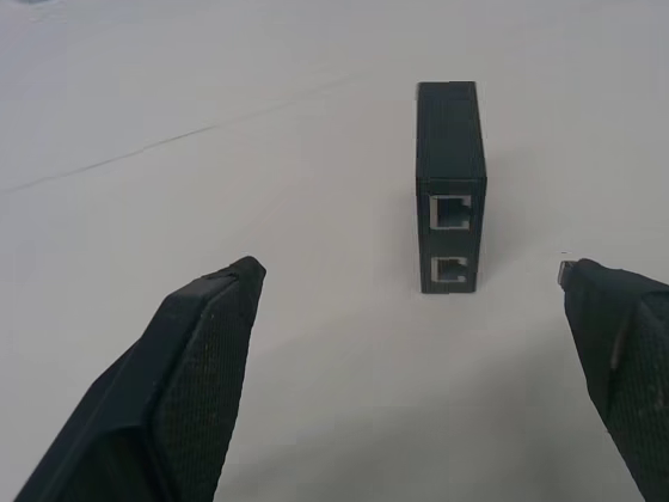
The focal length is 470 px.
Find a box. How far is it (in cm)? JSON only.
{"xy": [452, 185], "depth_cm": 12.5}
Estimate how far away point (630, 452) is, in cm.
7.3
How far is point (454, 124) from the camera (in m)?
0.14
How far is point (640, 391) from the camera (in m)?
0.07
